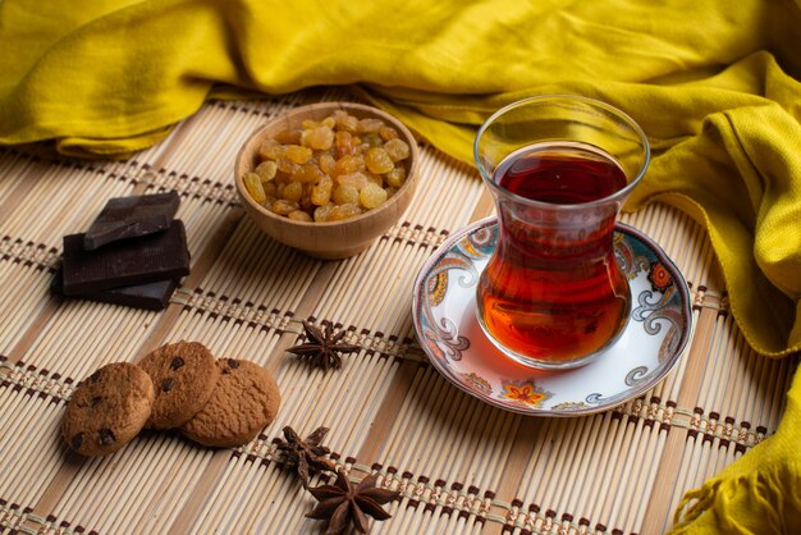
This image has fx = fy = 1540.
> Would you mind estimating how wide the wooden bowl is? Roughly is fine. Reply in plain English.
Just about 76 mm.
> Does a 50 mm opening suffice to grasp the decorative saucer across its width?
no
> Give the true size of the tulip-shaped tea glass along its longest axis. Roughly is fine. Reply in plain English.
Somewhere around 107 mm.
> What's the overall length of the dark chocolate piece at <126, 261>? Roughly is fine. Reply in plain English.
55 mm, roughly.
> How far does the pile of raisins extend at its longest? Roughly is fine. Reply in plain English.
Looks like 74 mm.
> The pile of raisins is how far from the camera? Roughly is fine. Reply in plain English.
It's about 675 mm away.
